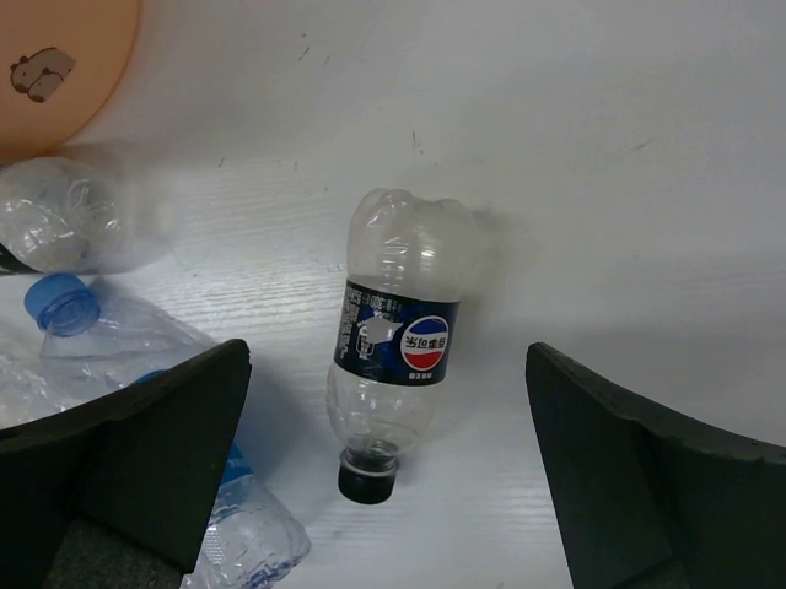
(1) Please work out how wide the small bottle at x=410, y=250 is.
a) 245 mm b) 53 mm c) 25 mm d) 114 mm
Solution: b)
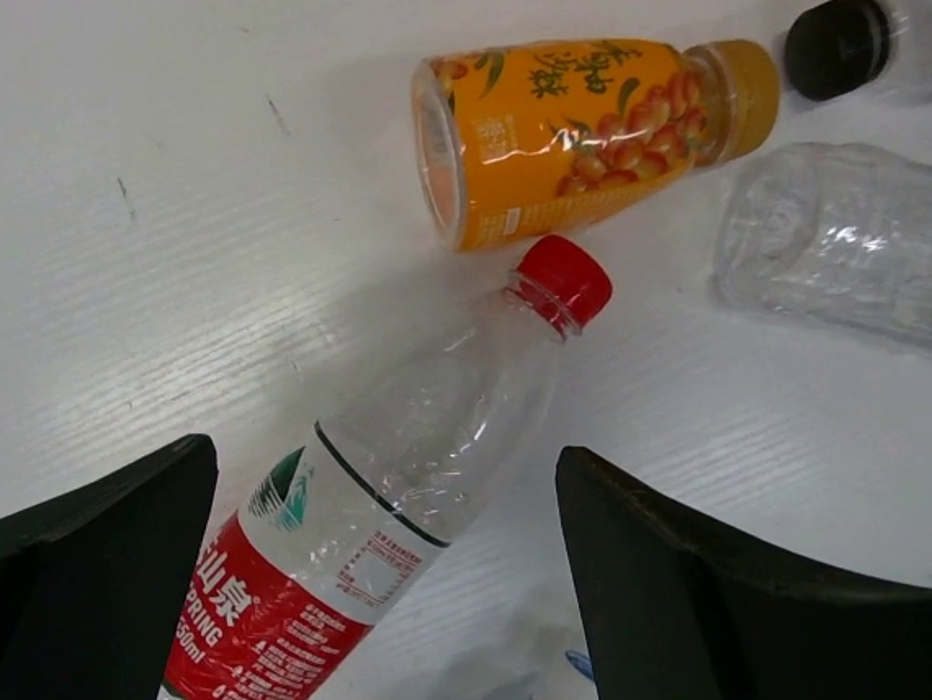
(2) Please work out how wide the orange bottle is.
a) 6 mm b) 25 mm c) 12 mm d) 53 mm
Solution: d)
